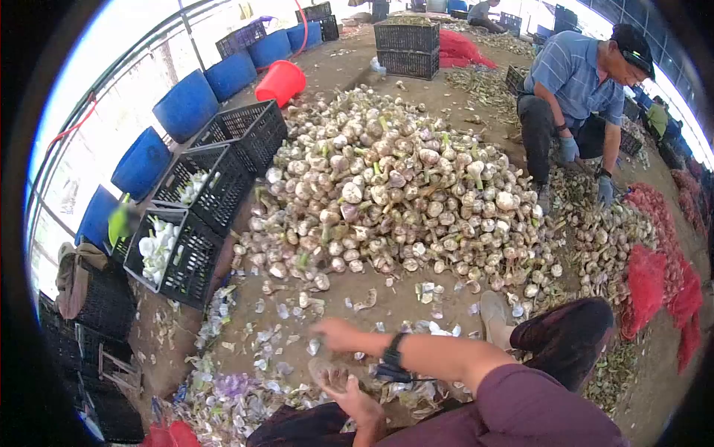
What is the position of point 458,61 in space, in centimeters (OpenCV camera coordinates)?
(77.3, -159.4, 166.0)

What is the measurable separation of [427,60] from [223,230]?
1666 mm

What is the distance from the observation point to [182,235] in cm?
52.9

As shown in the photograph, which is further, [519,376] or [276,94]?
[276,94]

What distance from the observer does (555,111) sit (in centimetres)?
67.0

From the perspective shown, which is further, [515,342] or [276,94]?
[276,94]

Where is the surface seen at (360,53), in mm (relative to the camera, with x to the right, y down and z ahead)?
(-159, -1602, 1649)

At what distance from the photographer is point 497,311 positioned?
639 mm

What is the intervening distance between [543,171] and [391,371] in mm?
952

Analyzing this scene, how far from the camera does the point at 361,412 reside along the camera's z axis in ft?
0.905

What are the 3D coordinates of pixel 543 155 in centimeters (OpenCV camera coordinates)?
(68.3, -30.2, 72.6)

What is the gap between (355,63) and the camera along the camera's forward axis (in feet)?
4.800

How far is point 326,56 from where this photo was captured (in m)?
1.725

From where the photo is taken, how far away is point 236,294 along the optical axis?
30.23 inches

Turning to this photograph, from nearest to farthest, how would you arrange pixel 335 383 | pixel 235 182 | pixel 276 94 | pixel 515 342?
pixel 335 383 → pixel 515 342 → pixel 235 182 → pixel 276 94

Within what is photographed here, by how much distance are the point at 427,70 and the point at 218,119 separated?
142.4cm

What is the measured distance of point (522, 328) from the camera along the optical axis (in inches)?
19.25

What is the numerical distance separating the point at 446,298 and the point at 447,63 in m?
1.969

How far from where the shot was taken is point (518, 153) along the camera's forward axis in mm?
1138

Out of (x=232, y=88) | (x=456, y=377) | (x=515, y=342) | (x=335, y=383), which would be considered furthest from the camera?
(x=232, y=88)

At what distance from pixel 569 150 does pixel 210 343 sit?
1.786 m

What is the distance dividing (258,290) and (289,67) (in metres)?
1.255
